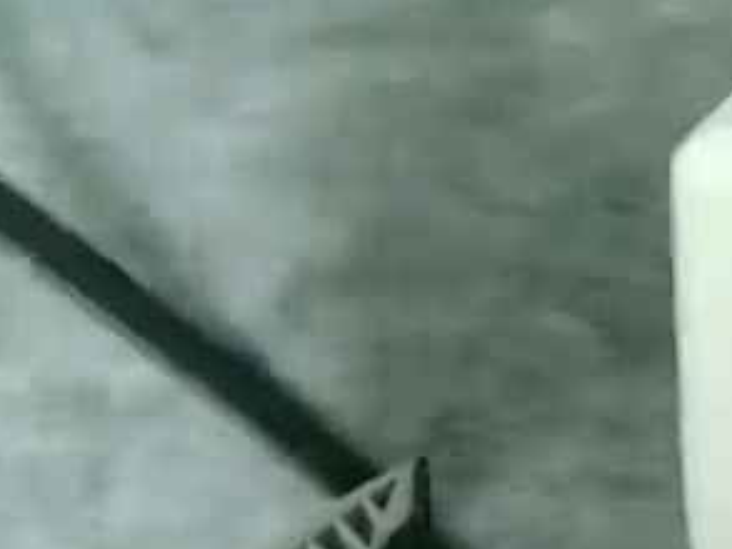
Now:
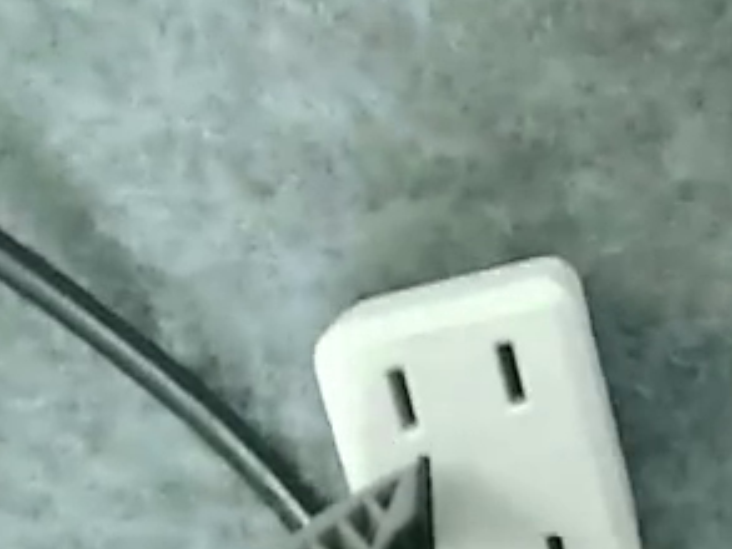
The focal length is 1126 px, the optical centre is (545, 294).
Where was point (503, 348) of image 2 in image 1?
moved
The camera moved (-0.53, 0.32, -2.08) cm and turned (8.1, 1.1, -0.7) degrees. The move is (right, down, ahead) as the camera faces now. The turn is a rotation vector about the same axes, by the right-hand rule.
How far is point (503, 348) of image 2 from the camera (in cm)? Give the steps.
Same point in image 1: it moved, so can't triangulate
Depth by eye ≈ 12.1 cm
